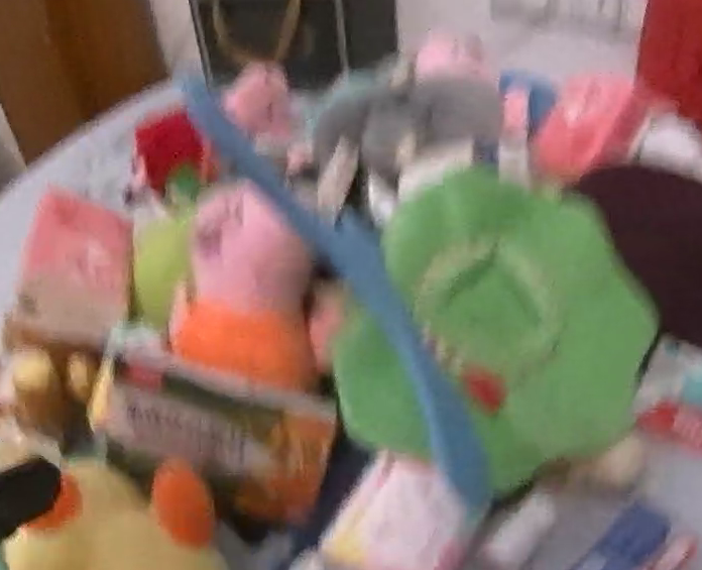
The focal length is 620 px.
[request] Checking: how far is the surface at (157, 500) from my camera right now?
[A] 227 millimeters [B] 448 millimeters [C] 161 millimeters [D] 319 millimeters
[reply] D
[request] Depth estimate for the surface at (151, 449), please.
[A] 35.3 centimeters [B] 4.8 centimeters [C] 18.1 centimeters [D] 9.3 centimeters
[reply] A
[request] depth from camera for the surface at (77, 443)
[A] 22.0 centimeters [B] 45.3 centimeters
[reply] B
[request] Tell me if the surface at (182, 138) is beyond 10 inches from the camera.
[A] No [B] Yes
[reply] B
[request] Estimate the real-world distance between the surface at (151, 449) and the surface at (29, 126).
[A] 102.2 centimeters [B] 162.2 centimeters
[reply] A
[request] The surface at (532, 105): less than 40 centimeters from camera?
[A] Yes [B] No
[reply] B
